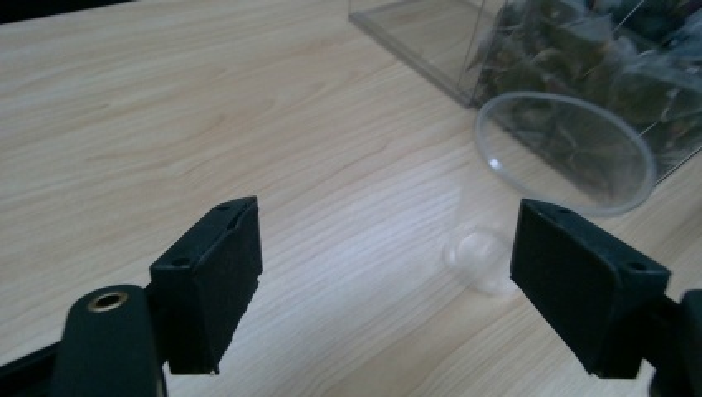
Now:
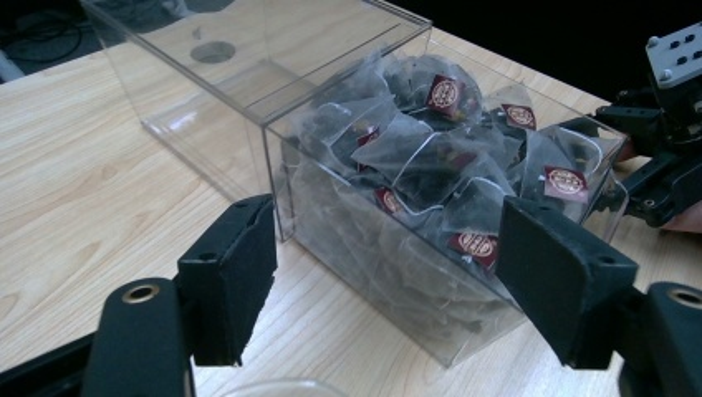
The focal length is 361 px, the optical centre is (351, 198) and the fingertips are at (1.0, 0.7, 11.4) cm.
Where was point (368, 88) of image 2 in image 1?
out of view
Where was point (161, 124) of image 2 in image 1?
[368, 18]
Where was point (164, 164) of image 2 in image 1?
[368, 45]
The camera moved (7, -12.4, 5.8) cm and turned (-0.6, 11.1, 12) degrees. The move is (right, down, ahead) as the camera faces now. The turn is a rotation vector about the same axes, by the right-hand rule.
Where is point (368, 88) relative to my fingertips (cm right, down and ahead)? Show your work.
Match in image 1: out of view, so can't triangulate
Depth by eye ≈ 20.7 cm
Right of the camera = (x - centre x) × depth / focal length = (368 - 351) × 20.7 / 361 = 1.0 cm
Down from the camera = (y - centre y) × depth / focal length = (88 - 198) × 20.7 / 361 = -6.3 cm
From the fingertips = (right, down, depth) - fingertips = (1.0, -6.3, 20.7) - (1.0, 0.7, 11.4) = (0.0, -7.0, 9.3) cm
Is that point where the fingertips would close? no
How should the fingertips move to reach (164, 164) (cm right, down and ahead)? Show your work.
Match in image 1: (368, 45)
Lens distortion: small
Without the rotation = (368, 45) rotated by (0.6, -11.1, -12) degrees = (265, 45)
Parallax in y = 45 - 164 = -119 px
Pixels from centre = 45 - 198 = -153 px
Depth = (focal length × move down - pixels from centre × move ahead) / parallax = (361 × (-12.4) - (-153) × 5.8) / (-119) = (-4476.4 - (-887.4)) / (-119) = -3589 / (-119) = 30.2 cm
Right of the camera = (x - centre x) × depth / focal length = (164 - 351) × 30.2 / 361 = -15.6 cm
Down from the camera = (y - centre y) × depth / focal length = (164 - 198) × 30.2 / 361 = -2.8 cm
From the fingertips = (right, down, depth) - fingertips = (-15.6, -2.8, 30.2) - (1.0, 0.7, 11.4) = (-16.6, -3.5, 18.8) cm
Is that point where the fingertips would close? no
